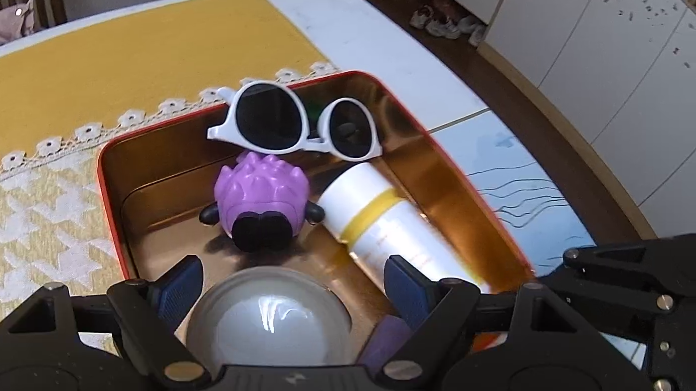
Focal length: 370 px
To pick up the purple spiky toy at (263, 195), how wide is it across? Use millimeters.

50

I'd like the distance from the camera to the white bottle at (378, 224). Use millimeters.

190

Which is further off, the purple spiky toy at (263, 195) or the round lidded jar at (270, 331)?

purple spiky toy

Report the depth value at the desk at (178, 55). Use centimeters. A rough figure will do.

33

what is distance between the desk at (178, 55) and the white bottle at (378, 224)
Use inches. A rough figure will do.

10

